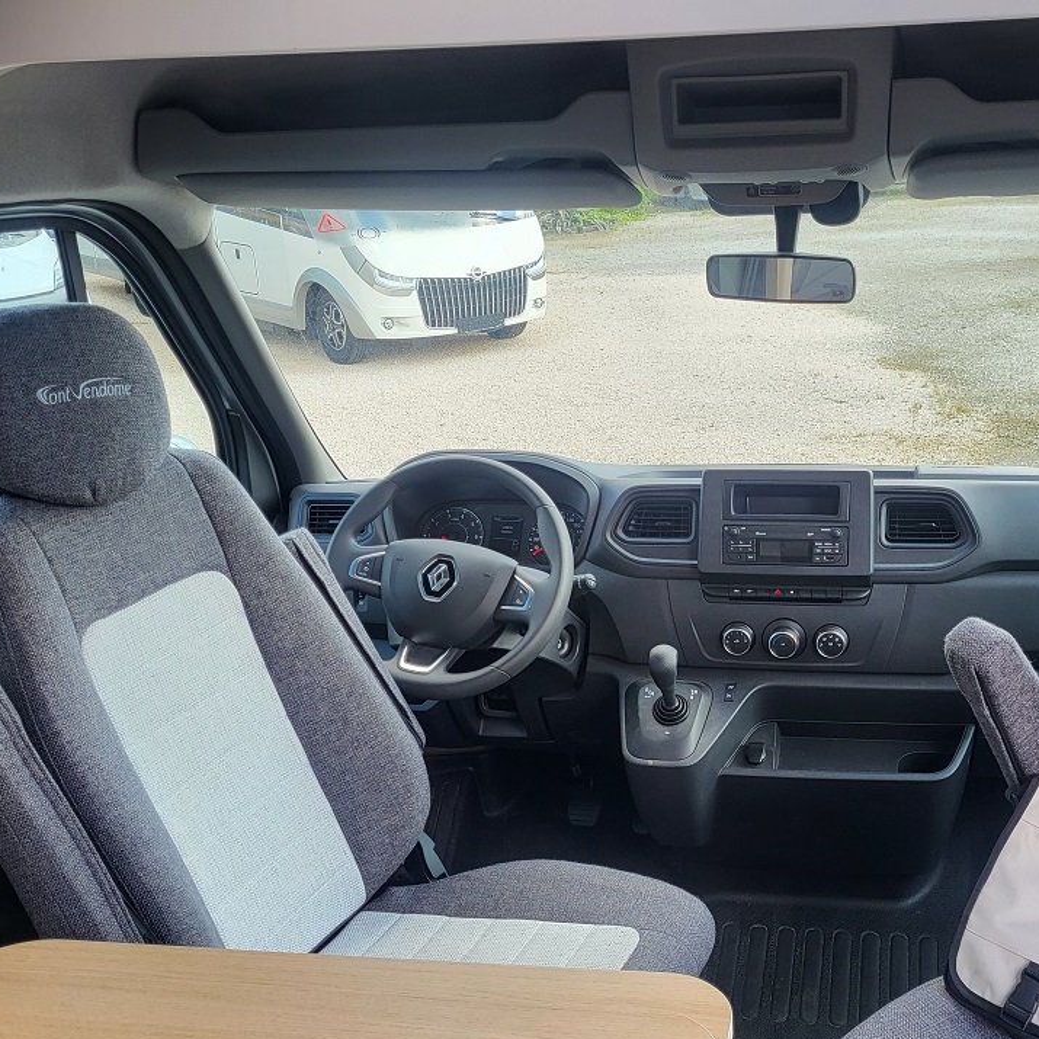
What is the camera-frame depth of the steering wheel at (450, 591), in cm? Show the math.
Opposite edges: (400, 466), (518, 675)
Physical size across the line of sight ≈ 36.4 cm
Apparent size = sqrt((518 - 400)^2 + (675 - 466)^2) = 240 px
Focal length ≈ 1310 px
Distance = focal length * physical size / apparent size = 1310 * 36.4 / 240 = 198.7 cm
